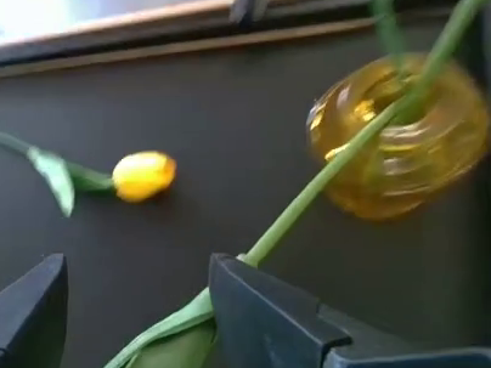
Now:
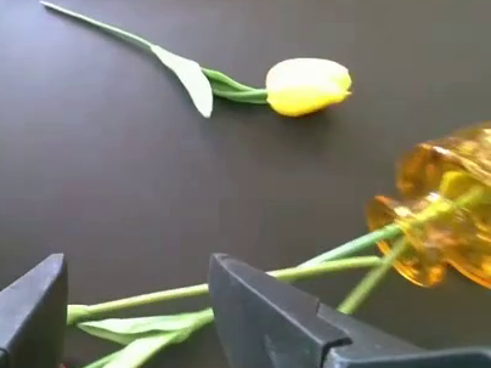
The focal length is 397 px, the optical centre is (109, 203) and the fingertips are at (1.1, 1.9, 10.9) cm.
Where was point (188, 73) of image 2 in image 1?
[56, 171]
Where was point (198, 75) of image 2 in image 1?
[63, 172]
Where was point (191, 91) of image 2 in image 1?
[57, 189]
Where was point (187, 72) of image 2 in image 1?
[55, 170]
